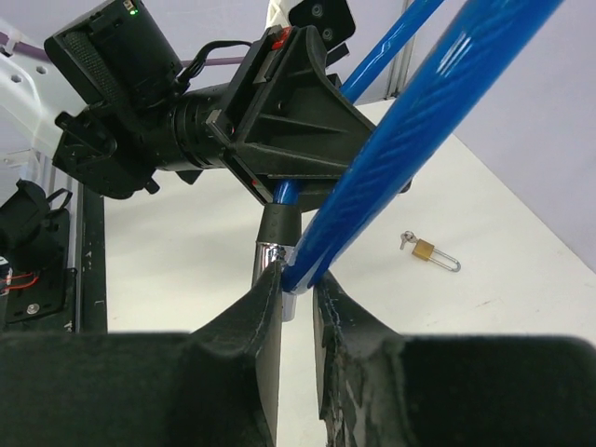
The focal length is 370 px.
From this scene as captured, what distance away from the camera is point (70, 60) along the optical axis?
0.217m

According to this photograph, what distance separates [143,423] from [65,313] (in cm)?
56.5

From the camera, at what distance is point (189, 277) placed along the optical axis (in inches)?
21.09

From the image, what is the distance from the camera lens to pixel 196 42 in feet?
2.213

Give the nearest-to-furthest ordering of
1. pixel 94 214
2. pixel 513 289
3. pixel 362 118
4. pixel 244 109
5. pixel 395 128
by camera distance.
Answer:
pixel 395 128
pixel 362 118
pixel 244 109
pixel 513 289
pixel 94 214

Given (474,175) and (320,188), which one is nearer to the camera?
(320,188)

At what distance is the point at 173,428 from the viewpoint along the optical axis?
0.032 metres

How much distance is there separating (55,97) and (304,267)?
0.259 metres

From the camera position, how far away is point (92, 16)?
201 millimetres

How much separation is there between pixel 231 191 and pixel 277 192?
18.49 inches

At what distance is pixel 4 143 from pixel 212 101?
70.5cm

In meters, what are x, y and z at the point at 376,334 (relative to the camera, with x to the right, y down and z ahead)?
(0.016, 0.022, 0.076)

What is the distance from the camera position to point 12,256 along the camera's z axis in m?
0.494

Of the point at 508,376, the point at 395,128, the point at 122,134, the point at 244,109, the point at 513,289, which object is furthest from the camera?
the point at 513,289

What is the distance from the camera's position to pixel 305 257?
0.103 m

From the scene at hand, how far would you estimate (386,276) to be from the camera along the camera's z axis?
54.2 centimetres

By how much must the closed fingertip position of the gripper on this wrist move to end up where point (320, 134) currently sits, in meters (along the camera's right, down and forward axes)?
(0.010, -0.065, 0.034)

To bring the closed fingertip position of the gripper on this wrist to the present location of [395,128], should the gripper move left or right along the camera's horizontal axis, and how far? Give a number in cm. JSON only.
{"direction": "right", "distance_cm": 1.8}

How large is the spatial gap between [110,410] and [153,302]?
0.524 metres

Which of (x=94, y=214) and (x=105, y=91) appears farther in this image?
(x=94, y=214)

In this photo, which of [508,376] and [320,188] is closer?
[508,376]

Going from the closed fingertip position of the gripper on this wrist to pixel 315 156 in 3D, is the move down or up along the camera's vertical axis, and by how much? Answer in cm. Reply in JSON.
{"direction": "up", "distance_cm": 5.3}

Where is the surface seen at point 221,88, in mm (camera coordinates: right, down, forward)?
(-52, -90, 234)

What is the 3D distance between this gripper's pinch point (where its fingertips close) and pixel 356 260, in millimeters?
420

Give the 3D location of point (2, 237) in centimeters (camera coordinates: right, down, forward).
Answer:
(-37.4, 1.2, 45.0)

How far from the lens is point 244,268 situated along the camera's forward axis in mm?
546

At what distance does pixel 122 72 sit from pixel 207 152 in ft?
0.229
